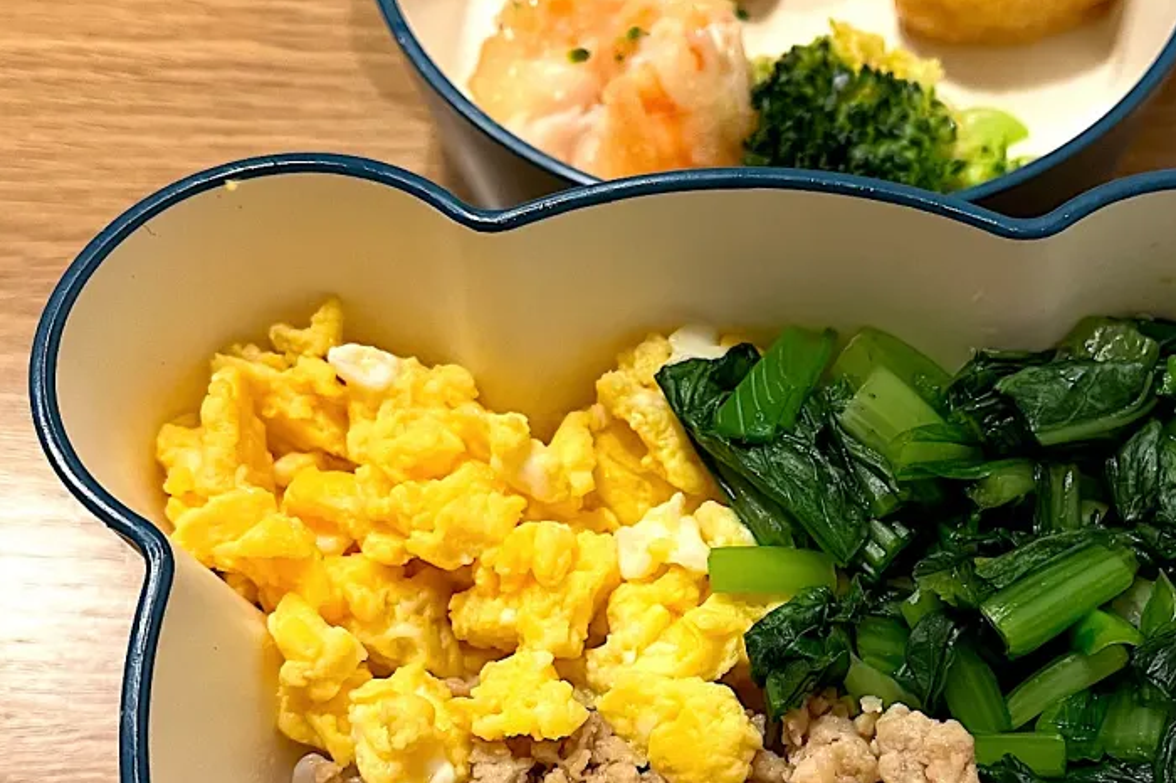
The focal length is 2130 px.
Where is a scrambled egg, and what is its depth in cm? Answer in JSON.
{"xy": [462, 563], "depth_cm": 20.5}
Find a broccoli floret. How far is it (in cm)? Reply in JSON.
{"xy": [869, 120], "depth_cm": 23.5}
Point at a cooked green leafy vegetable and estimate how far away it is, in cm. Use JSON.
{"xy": [1049, 557], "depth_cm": 20.0}
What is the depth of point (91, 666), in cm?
22.9
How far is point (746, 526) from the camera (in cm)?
20.9
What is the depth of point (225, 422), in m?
0.201
